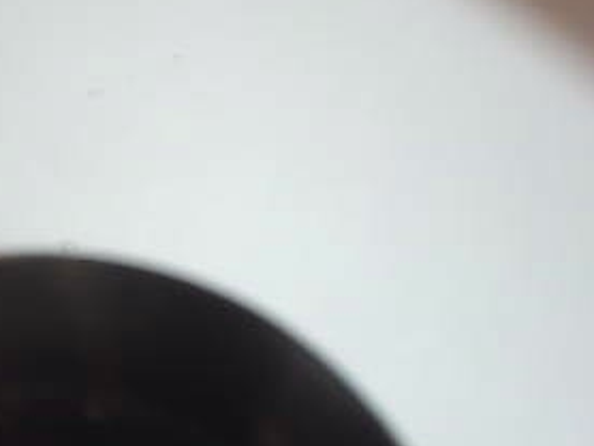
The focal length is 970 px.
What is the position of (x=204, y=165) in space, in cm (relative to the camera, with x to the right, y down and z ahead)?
(-4.0, -2.5, 41.4)

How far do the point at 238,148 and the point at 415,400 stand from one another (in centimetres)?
13.0

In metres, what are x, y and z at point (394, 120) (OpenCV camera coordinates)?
(0.044, -0.047, 0.452)

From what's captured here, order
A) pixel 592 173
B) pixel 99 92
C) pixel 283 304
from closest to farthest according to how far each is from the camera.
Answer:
1. pixel 283 304
2. pixel 99 92
3. pixel 592 173

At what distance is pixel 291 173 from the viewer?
422 millimetres

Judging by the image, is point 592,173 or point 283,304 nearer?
point 283,304

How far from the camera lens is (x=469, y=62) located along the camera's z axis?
1.586ft

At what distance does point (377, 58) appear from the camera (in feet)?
1.547

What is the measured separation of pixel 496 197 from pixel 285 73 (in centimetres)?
11.1

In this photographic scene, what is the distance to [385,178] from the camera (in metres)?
0.433

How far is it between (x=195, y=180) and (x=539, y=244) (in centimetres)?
15.0

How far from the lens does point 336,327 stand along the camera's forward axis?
38.5 centimetres

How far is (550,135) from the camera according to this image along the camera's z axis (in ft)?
1.537

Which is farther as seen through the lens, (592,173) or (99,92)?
(592,173)

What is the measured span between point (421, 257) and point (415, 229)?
14 mm

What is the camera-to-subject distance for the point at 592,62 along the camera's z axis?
1.649 feet

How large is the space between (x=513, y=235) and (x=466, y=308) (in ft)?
0.151

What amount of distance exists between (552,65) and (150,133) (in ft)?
0.684

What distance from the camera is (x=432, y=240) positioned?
0.420m

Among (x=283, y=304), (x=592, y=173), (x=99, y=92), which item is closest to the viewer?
(x=283, y=304)

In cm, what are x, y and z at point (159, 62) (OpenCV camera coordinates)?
(-6.3, -7.4, 43.9)

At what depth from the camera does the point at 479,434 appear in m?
0.374
